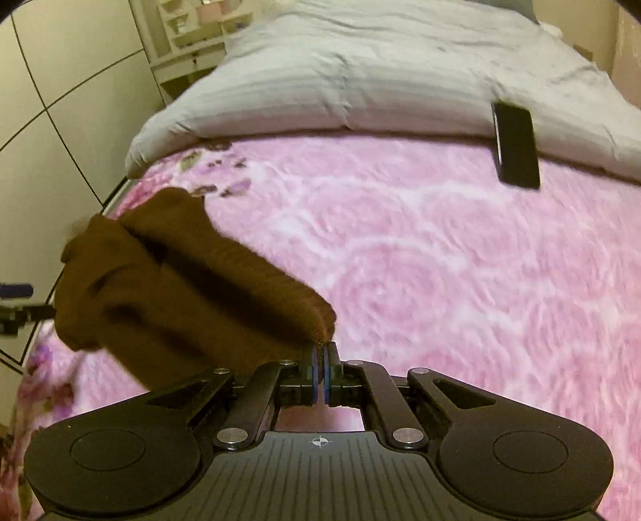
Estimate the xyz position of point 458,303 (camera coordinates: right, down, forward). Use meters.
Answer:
(0.128, 0.024, 0.269)

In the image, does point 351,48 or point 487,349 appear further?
point 351,48

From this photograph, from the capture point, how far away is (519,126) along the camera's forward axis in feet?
1.19

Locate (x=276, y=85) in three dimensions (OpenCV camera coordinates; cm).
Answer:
(-8.4, -32.7, 42.8)

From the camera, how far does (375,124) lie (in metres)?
0.45

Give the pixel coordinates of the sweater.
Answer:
[180,289]

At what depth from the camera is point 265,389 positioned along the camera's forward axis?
0.08m

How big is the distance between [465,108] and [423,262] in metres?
0.30

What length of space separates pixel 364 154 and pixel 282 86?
187 mm

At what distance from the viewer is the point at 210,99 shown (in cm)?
45.5

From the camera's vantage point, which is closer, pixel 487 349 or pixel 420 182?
pixel 487 349

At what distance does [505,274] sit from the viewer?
28.2cm

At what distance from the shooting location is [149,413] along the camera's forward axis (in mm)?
59

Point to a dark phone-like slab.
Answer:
[515, 144]

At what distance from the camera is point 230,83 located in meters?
0.45

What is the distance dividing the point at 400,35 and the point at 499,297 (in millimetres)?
746

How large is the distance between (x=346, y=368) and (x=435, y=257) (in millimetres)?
235

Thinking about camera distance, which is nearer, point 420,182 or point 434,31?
point 420,182

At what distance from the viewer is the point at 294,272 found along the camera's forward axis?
0.31 m
